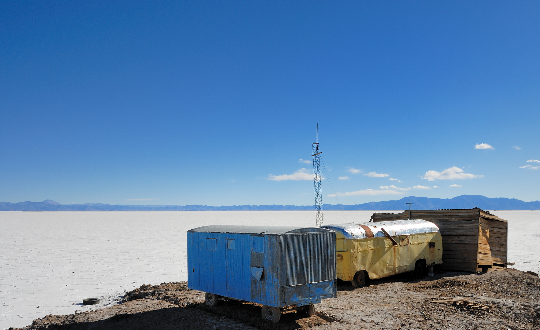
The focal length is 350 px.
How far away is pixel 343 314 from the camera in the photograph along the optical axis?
907 cm

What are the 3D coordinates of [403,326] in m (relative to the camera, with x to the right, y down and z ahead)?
(3.12, 3.78, 8.25)

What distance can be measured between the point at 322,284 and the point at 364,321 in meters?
1.45

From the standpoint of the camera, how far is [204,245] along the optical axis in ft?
30.6

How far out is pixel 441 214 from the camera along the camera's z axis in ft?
55.5

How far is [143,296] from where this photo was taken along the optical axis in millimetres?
11148

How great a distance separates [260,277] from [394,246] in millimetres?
7755

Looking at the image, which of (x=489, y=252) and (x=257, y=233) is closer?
(x=257, y=233)

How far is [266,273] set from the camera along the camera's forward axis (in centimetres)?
769

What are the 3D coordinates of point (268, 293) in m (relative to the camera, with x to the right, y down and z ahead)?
(-0.04, 2.79, 7.64)

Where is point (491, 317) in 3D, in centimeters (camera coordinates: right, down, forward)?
(562, 387, 892)

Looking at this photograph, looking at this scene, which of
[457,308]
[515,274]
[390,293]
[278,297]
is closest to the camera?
[278,297]

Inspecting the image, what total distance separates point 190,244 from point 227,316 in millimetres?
2201

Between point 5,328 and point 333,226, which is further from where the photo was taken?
point 333,226

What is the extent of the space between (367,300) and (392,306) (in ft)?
2.90

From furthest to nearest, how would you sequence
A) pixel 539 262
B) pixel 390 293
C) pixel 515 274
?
pixel 539 262 > pixel 515 274 > pixel 390 293

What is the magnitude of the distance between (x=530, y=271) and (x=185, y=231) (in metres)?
31.5

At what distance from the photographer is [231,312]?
28.7 ft

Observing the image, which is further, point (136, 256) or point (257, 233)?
point (136, 256)

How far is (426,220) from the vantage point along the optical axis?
672 inches

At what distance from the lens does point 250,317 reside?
8359 mm

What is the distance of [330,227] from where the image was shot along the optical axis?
12.9m

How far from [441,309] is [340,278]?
3367 mm
